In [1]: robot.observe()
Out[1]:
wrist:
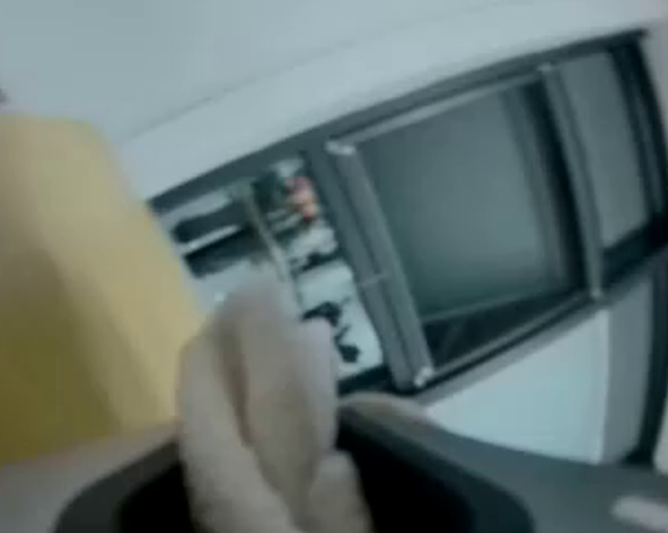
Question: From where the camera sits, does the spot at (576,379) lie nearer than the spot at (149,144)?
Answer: Nope.

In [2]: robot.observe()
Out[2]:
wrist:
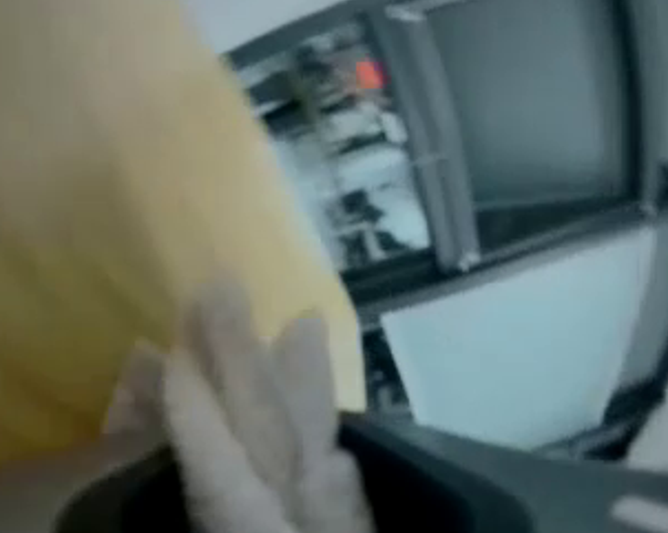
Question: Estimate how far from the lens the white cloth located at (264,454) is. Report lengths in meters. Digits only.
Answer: 0.079

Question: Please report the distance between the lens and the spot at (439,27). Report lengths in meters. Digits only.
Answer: 0.954

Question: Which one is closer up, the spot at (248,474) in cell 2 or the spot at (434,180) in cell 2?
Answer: spot at (248,474) in cell 2

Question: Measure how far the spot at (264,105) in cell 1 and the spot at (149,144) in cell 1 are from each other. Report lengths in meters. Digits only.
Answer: 0.259

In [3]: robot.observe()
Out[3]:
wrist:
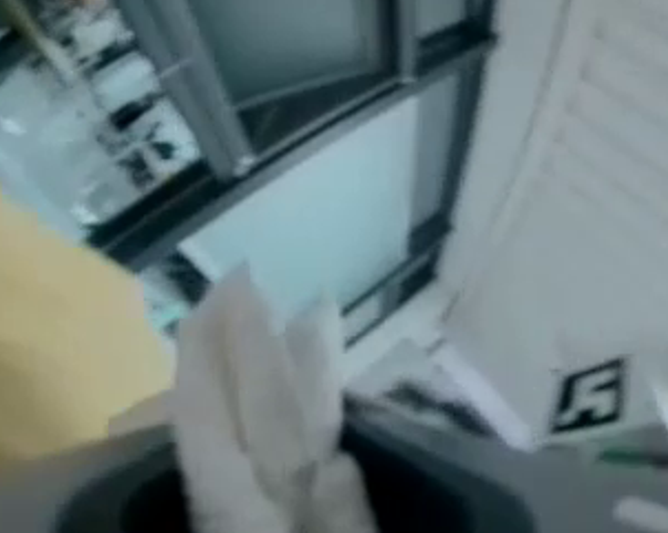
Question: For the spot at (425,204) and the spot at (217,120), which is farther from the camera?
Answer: spot at (425,204)

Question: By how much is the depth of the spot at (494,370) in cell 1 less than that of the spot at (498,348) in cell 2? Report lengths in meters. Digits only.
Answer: 0.308

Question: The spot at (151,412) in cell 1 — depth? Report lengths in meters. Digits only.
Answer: 0.255

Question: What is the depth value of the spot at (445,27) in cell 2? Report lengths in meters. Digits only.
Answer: 0.953

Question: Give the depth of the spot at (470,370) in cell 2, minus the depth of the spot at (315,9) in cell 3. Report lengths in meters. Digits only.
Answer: 0.530

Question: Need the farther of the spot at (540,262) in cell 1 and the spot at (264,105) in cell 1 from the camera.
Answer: spot at (540,262) in cell 1

